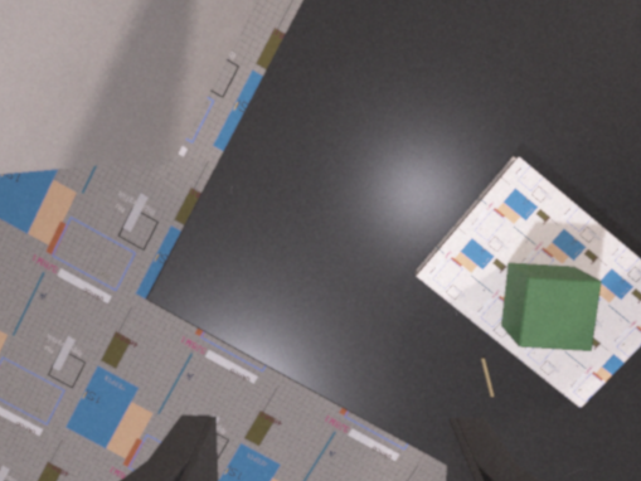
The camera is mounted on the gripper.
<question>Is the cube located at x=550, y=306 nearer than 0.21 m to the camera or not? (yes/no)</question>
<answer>No</answer>
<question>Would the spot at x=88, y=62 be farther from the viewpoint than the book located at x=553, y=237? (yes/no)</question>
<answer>Yes</answer>
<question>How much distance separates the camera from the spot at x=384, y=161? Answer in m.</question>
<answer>0.473 m</answer>
